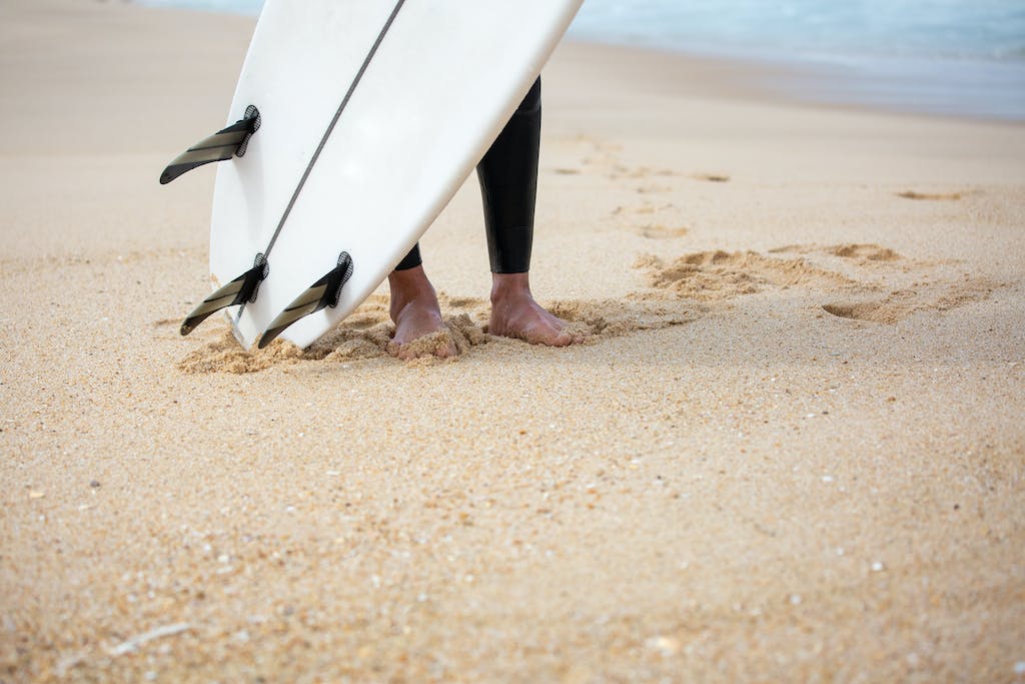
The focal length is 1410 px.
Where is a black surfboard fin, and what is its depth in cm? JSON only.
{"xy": [215, 146], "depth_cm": 230.2}
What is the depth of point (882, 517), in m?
1.79
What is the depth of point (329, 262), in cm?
223.0
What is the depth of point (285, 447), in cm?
199.3
